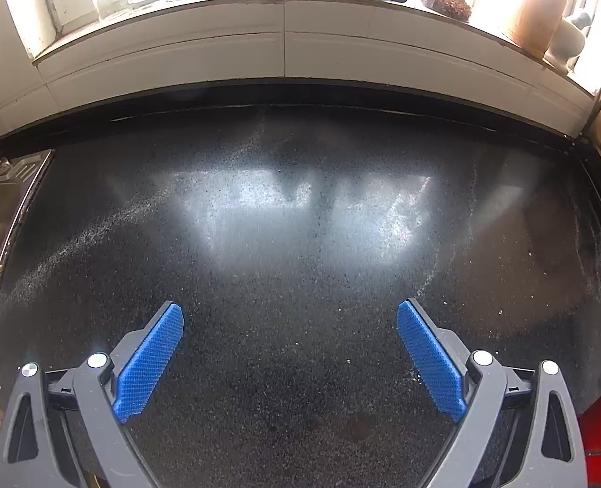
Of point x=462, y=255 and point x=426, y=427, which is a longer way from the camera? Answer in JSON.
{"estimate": "point x=462, y=255"}
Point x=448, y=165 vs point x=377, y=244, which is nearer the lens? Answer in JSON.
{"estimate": "point x=377, y=244"}
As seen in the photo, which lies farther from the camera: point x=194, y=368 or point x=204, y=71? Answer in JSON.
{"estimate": "point x=204, y=71"}
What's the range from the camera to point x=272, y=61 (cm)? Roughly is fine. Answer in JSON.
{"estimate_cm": 32}
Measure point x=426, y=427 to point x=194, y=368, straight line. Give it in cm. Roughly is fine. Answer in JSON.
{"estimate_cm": 22}
